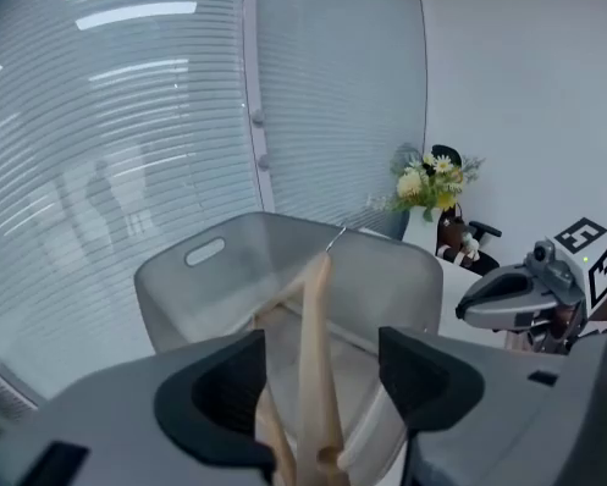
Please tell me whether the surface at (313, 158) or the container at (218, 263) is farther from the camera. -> surface at (313, 158)
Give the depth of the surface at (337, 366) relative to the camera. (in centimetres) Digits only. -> 31
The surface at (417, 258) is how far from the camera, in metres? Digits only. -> 0.20
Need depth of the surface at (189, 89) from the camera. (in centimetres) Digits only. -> 30
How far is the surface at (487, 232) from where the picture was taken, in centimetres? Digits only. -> 93
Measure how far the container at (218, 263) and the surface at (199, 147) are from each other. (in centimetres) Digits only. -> 27
